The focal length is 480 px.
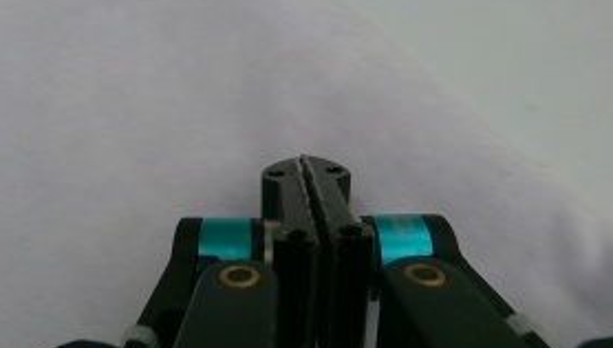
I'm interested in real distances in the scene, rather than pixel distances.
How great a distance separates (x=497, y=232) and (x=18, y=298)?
0.387 ft

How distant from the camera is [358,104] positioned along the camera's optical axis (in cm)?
14.2

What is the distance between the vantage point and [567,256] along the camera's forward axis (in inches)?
4.94

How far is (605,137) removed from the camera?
0.474 ft

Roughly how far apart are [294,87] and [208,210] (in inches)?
1.84

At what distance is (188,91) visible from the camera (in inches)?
5.46

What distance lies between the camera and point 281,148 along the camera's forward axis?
0.434 feet

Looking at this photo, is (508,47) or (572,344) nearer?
(572,344)

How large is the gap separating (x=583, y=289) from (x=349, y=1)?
4.25 inches

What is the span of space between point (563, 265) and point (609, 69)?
0.07 metres

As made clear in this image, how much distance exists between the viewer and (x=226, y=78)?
0.14 meters

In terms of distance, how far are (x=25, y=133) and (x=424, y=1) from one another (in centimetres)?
13.2

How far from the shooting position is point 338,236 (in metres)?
0.08

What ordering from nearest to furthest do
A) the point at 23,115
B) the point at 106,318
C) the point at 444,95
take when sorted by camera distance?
the point at 106,318
the point at 23,115
the point at 444,95

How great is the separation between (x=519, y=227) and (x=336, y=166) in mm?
51

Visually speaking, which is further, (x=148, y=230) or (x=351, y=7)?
(x=351, y=7)

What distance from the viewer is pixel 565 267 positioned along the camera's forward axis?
12.4 cm

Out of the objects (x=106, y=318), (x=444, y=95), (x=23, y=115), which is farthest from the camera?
(x=444, y=95)

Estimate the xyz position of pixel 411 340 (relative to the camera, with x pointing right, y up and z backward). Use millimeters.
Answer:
(14, -22, -66)

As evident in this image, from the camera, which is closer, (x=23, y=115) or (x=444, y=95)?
(x=23, y=115)

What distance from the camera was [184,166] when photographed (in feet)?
0.41

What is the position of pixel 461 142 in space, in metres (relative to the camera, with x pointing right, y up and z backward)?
(0.043, 0.009, -0.139)

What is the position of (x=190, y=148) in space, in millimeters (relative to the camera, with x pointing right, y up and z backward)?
(-32, 7, -129)
